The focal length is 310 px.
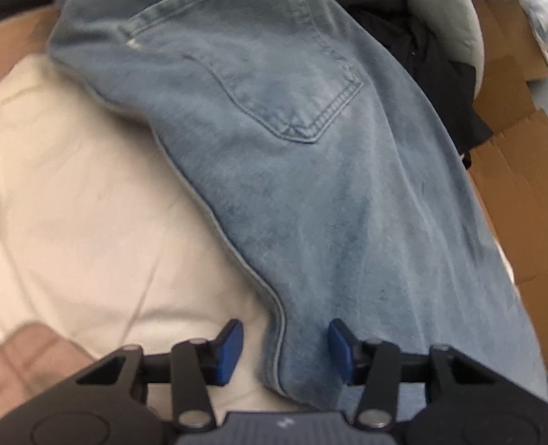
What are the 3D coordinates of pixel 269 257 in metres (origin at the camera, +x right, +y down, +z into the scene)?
(-0.002, 0.017, 0.146)

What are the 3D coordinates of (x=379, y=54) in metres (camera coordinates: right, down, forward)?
(0.097, -0.162, 0.247)

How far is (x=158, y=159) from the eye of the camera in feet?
0.51

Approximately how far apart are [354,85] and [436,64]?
0.14 m

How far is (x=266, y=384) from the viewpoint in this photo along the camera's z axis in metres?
0.14

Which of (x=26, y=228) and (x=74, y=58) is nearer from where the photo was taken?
(x=26, y=228)

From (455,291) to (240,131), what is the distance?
22.7cm

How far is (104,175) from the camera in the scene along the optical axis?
140 mm

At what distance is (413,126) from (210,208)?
22.0 cm

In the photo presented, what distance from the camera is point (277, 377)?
133mm

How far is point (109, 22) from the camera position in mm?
143

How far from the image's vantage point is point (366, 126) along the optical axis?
0.719 feet

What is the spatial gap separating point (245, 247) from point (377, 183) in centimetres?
11.4

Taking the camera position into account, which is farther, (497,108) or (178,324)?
(497,108)

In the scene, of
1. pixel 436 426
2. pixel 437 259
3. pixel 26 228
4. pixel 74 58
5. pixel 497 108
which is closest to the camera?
pixel 436 426

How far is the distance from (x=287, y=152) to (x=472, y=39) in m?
0.29

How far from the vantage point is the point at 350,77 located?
233mm

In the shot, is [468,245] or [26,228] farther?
[468,245]

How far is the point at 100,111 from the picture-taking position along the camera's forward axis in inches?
5.94

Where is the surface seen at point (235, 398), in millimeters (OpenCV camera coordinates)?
(-20, 85, 131)

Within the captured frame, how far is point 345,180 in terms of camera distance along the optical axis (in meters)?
0.19

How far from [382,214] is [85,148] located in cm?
18.9

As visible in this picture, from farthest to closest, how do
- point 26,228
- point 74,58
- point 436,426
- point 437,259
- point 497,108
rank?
point 497,108 > point 437,259 > point 74,58 > point 26,228 > point 436,426
